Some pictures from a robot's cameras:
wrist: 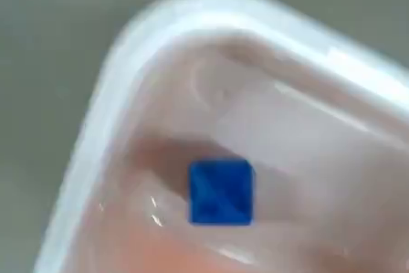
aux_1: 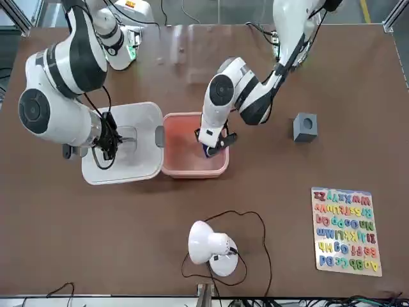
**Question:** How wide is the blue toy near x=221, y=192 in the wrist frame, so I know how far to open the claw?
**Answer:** 57 millimeters

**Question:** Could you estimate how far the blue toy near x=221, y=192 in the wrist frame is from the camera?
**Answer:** 308 millimeters

